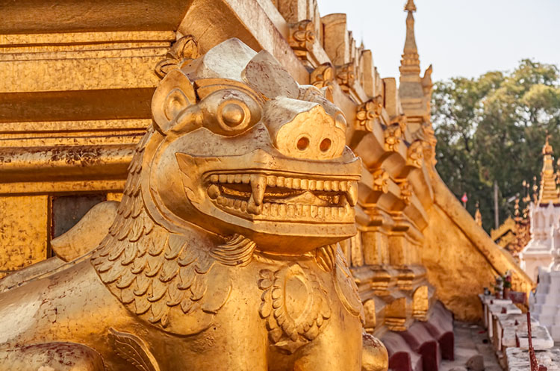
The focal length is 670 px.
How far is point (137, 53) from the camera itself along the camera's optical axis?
2.22 metres

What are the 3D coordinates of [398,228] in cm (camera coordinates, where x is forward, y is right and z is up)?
(655, 116, -42)

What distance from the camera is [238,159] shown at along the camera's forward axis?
60.0 inches

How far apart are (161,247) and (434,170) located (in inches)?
320

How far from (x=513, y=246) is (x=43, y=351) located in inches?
1042

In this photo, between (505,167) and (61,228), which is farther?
(505,167)

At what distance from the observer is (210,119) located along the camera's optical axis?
1.58m

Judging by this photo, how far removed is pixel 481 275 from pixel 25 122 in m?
7.60

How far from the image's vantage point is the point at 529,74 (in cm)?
3703

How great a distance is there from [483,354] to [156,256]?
557cm

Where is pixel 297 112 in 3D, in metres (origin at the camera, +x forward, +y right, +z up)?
(1.54, 0.04, 0.17)

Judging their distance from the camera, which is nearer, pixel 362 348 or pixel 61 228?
pixel 362 348

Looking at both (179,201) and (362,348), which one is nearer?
(179,201)

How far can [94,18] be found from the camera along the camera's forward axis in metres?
2.16

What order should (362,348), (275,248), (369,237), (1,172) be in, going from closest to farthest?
(275,248)
(362,348)
(1,172)
(369,237)

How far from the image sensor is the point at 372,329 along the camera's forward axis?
408 cm

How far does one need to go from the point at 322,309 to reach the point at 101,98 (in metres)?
1.12

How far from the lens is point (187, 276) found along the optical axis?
1.55 m

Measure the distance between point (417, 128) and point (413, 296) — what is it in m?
3.33

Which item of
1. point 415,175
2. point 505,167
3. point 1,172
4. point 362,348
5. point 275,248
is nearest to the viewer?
point 275,248

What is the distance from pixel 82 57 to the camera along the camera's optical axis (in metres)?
2.26

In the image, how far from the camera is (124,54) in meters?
2.23

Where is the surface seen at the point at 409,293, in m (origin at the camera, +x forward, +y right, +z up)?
(6.31, 1.22, -1.02)
